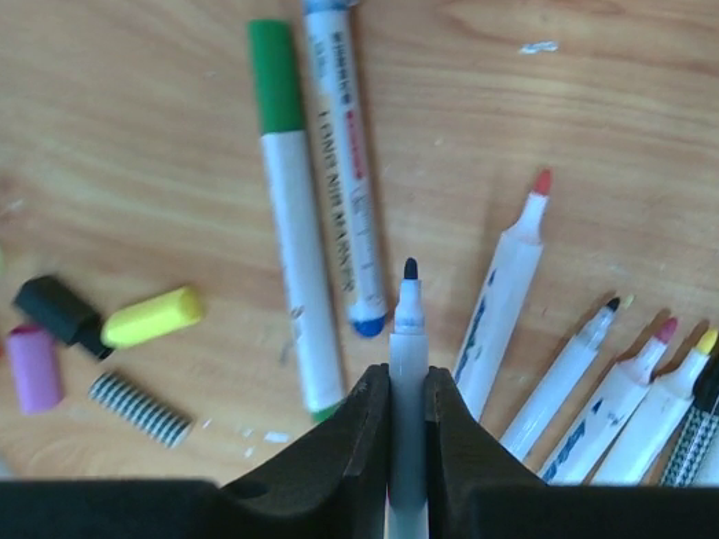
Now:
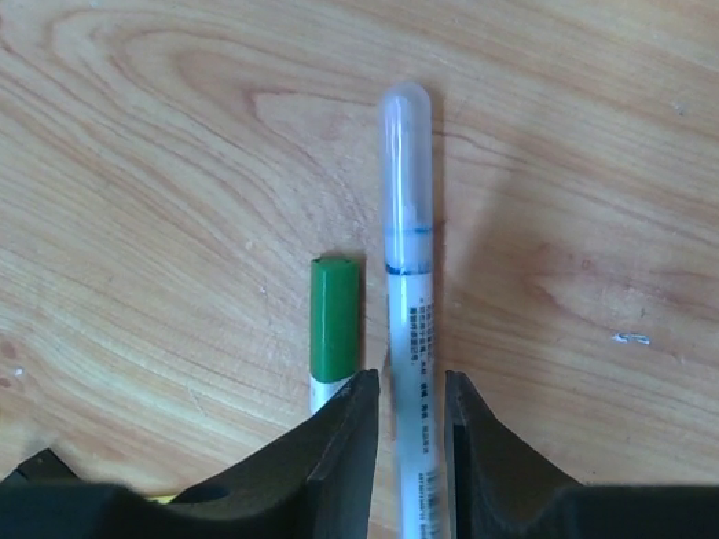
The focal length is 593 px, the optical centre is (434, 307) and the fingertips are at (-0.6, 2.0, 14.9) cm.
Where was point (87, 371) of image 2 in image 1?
[75, 190]
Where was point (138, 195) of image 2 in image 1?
[91, 6]
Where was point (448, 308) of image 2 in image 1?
[371, 53]
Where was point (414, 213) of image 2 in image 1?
out of view
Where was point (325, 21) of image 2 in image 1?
out of view
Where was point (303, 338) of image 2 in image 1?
[251, 113]
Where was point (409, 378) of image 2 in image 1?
[341, 134]
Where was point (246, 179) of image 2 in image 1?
out of view
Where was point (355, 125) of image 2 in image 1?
out of view
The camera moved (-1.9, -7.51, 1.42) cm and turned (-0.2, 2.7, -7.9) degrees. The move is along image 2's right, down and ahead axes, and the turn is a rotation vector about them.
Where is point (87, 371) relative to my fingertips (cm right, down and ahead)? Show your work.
Same point in image 1: (75, 190)
Lens distortion: small
Corrected for the turn = (75, 190) rotated by (0.2, -2.7, 7.9) degrees = (56, 133)
Disparity in y = 133 - 371 = -238 px
Pixels from centre = 133 - 307 = -174 px
Depth = (focal length × move down - pixels from centre × move ahead) / disparity = (593 × (-7.51) - (-174) × 1.42) / (-238) = (-4453.43 - (-247.08)) / (-238) = -4206.35 / (-238) = 17.7 cm
Right of the camera = (x - centre x) × depth / focal length = (87 - 434) × 17.7 / 593 = -10.4 cm
Down from the camera = (y - centre y) × depth / focal length = (371 - 307) × 17.7 / 593 = 1.9 cm
From the fingertips = (right, down, depth) - fingertips = (-10.4, 1.9, 17.7) - (-0.6, 2.0, 14.9) = (-9.8, -0.1, 2.8) cm
Between the fingers? no
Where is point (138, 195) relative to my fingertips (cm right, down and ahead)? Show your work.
Same point in image 1: (91, 6)
Lens distortion: small
Corrected for the turn = (91, 6) rotated by (0.2, -2.7, 7.9) degrees = (99, -52)
Disparity in y = -52 - 195 = -247 px
Pixels from centre = -52 - 307 = -359 px
Depth = (focal length × move down - pixels from centre × move ahead) / disparity = (593 × (-7.51) - (-359) × 1.42) / (-247) = (-4453.43 - (-509.78)) / (-247) = -3943.65 / (-247) = 16.0 cm
Right of the camera = (x - centre x) × depth / focal length = (138 - 434) × 16.0 / 593 = -8.0 cm
Down from the camera = (y - centre y) × depth / focal length = (195 - 307) × 16.0 / 593 = -3.0 cm
From the fingertips = (right, down, depth) - fingertips = (-8.0, -3.0, 16.0) - (-0.6, 2.0, 14.9) = (-7.4, -5.0, 1.1) cm
Between the fingers? no
